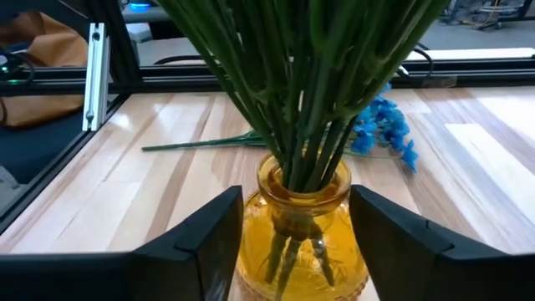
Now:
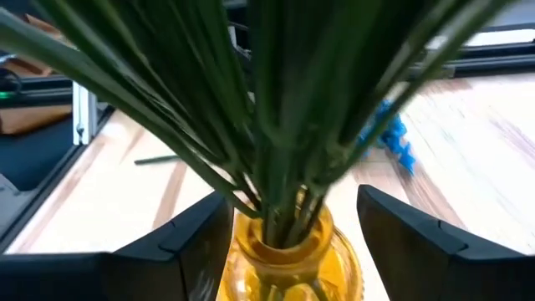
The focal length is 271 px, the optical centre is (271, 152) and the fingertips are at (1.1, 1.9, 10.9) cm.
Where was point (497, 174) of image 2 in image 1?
[497, 174]
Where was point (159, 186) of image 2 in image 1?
[163, 176]
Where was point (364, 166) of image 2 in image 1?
[368, 162]
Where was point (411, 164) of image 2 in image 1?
[414, 160]
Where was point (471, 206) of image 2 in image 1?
[472, 202]
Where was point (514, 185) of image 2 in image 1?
[513, 184]
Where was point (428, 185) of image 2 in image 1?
[429, 180]
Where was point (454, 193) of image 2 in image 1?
[455, 189]
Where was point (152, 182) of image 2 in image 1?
[158, 169]
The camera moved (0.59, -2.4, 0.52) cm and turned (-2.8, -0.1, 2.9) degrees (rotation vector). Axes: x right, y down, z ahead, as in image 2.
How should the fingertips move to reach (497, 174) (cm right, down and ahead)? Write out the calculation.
In image 1: (497, 174)
Lens distortion: small
With the camera's turn undone = (497, 174) rotated by (2.8, 0.1, -2.9) degrees = (498, 149)
Parallax in y = 149 - 174 = -25 px
Pixels from centre = 149 - 152 = -3 px
Depth = (focal length * move down - pixels from centre * move ahead) / parallax = (271 * (-2.4) - (-3) * 0.52) / (-25) = (-650.4 - (-1.56)) / (-25) = -648.84 / (-25) = 26.0 cm
Right of the camera: about 22.1 cm
Down from the camera: about 2.1 cm
From the fingertips = (right, down, depth) - fingertips = (22.1, 2.1, 26.0) - (1.1, 1.9, 10.9) = (21.0, 0.2, 15.1) cm
Is that point where the fingertips would close? no
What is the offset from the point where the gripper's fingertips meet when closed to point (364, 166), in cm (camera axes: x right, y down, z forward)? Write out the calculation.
In image 1: (368, 162)
Lens distortion: small
With the camera's turn undone = (368, 162) rotated by (2.8, 0.1, -2.9) degrees = (369, 144)
Parallax in y = 144 - 166 = -22 px
Pixels from centre = 144 - 152 = -8 px
Depth = (focal length * move down - pixels from centre * move ahead) / parallax = (271 * (-2.4) - (-8) * 0.52) / (-22) = (-650.4 - (-4.16)) / (-22) = -646.24 / (-22) = 29.4 cm
Right of the camera = (x - centre x) * depth / focal length = (364 - 271) * 29.4 / 271 = 10.1 cm
Down from the camera = (y - centre y) * depth / focal length = (166 - 152) * 29.4 / 271 = 1.5 cm
From the fingertips = (right, down, depth) - fingertips = (10.1, 1.5, 29.4) - (1.1, 1.9, 10.9) = (9.0, -0.4, 18.5) cm
Is that point where the fingertips would close? no
